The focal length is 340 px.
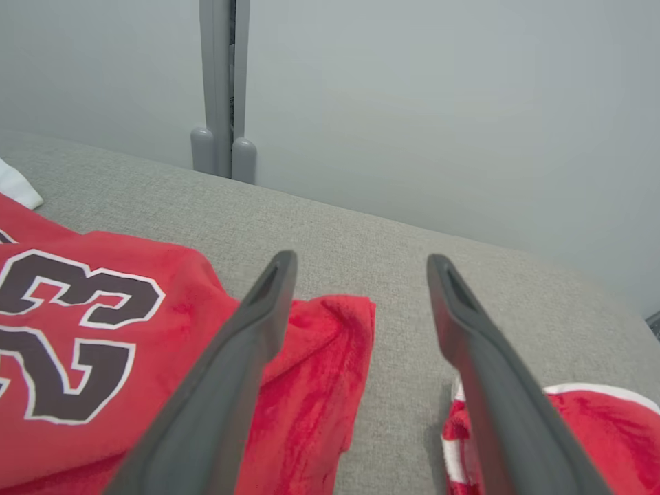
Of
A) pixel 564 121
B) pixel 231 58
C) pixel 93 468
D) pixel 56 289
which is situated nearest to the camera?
pixel 93 468

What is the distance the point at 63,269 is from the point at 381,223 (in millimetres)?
253

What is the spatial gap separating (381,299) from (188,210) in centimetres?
17.5

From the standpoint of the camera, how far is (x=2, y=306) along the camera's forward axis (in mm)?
176

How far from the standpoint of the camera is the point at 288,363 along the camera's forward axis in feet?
0.53

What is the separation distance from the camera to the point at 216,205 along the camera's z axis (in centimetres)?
30.3

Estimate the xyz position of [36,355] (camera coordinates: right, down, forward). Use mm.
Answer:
(-139, 51, 168)

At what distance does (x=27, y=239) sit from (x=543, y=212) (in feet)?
2.18

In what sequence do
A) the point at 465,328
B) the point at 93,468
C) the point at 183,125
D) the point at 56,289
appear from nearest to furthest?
the point at 465,328 → the point at 93,468 → the point at 56,289 → the point at 183,125

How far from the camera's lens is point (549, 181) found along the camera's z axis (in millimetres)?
522

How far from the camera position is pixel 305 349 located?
16.4cm

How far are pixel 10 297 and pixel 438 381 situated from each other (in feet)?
0.81

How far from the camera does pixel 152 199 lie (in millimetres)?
291

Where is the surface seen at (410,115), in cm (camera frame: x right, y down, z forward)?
(12.1, -20.1, 49.6)

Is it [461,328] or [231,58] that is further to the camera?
[231,58]

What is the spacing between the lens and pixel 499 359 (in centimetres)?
6.9

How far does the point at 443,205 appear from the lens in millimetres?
596

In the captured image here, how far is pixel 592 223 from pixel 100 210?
0.71m

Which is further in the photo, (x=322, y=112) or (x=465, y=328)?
(x=322, y=112)

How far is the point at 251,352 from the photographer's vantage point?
7.6 cm

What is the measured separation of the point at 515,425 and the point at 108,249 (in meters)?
0.23

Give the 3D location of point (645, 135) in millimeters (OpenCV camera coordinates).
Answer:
(465, -167, 436)

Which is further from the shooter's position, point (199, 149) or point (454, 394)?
point (199, 149)
